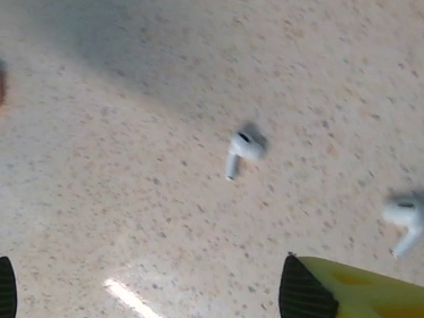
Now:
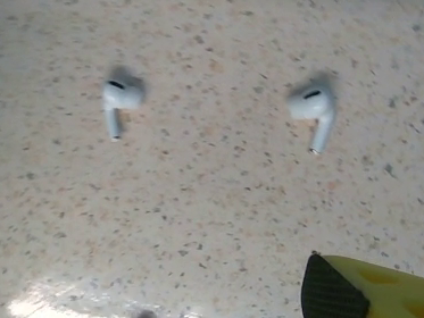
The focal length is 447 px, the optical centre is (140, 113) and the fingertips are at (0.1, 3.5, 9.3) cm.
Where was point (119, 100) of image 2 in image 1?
[242, 149]
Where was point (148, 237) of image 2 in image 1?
[228, 265]
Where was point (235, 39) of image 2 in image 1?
[357, 134]
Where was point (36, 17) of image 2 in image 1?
[201, 63]
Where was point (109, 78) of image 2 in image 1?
[240, 130]
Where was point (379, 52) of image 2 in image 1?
out of view
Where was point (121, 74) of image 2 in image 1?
[250, 129]
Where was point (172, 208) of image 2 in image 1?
[255, 250]
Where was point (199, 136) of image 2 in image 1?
[297, 202]
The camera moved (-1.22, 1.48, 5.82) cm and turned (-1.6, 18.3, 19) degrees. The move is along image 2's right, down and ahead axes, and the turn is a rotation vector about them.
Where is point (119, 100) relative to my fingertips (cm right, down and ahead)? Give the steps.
Same point in image 1: (242, 149)
Lens distortion: small
With the camera's turn undone = (242, 149) rotated by (1.6, -18.3, -19) degrees = (104, 125)
Disparity in y = 125 - 100 = 25 px
Pixels from centre = 125 - 113 = 12 px
Depth = (focal length × move down - pixels from centre × move ahead) / disparity = (447 × 1.48 - 12 × 5.82) / 25 = (661.56 - 69.84) / 25 = 591.72 / 25 = 23.7 cm
Right of the camera = (x - centre x) × depth / focal length = (119 - 140) × 23.7 / 447 = -1.1 cm
Down from the camera = (y - centre y) × depth / focal length = (100 - 113) × 23.7 / 447 = -0.7 cm
From the fingertips = (right, down, depth) - fingertips = (-1.1, -0.7, 23.7) - (0.1, 3.5, 9.3) = (-1.2, -4.2, 14.4) cm
Is that point where the fingertips would close? no
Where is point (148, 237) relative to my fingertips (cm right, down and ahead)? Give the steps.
Same point in image 1: (228, 265)
Lens distortion: small, but the parallax is too slight for a reliable depth
Depth by eye ≈ 24.2 cm
Right of the camera = (x - centre x) × depth / focal length = (148 - 140) × 24.2 / 447 = 0.4 cm
Down from the camera = (y - centre y) × depth / focal length = (237 - 113) × 24.2 / 447 = 6.7 cm
From the fingertips = (right, down, depth) - fingertips = (0.4, 6.7, 24.2) - (0.1, 3.5, 9.3) = (0.3, 3.2, 14.9) cm
Is that point where the fingertips would close? no
